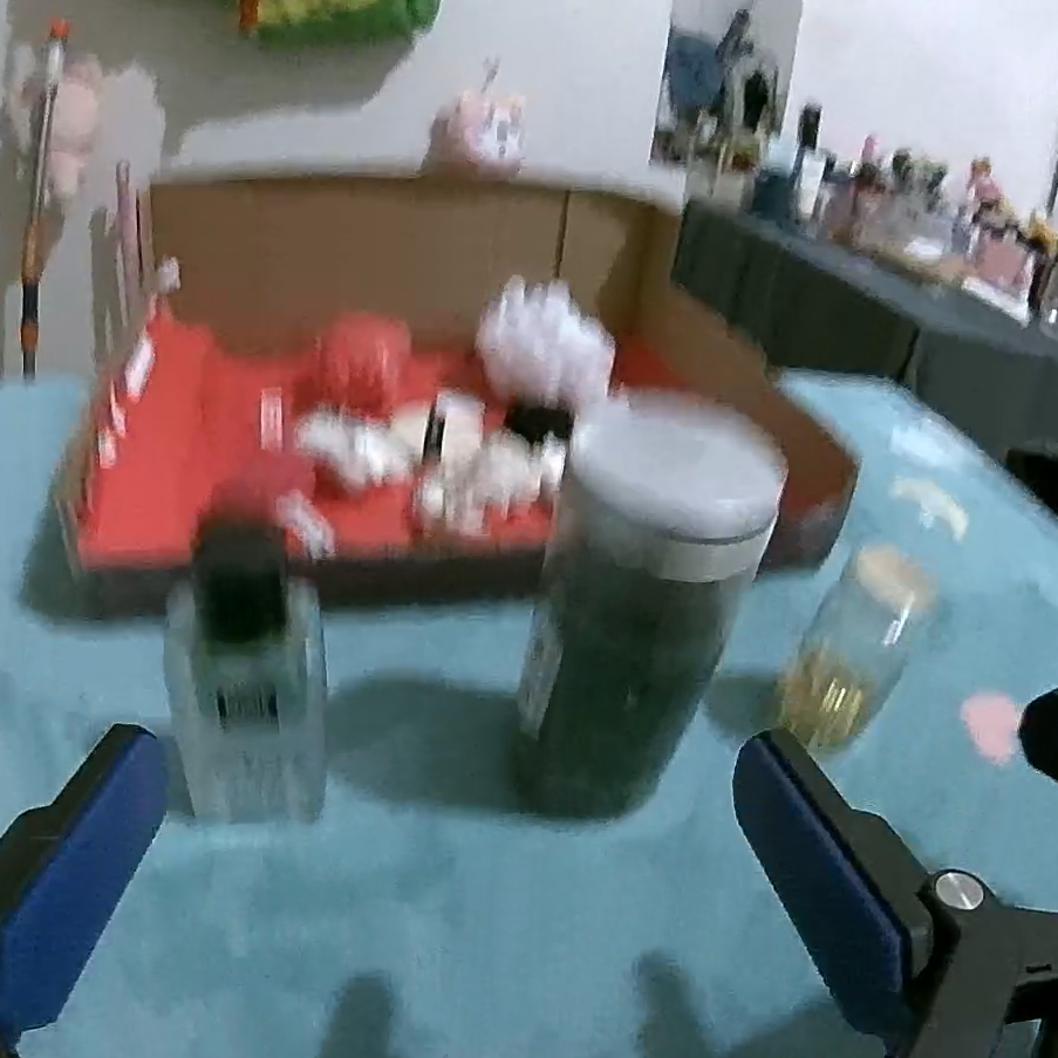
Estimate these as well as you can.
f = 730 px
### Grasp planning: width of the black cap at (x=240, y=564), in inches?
Roughly 0.9 inches.

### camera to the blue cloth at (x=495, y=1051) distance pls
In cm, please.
Roughly 16.1 centimeters.

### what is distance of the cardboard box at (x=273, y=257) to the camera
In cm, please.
Roughly 44.5 centimeters.

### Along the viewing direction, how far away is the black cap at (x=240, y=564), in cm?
Roughly 16.3 centimeters.

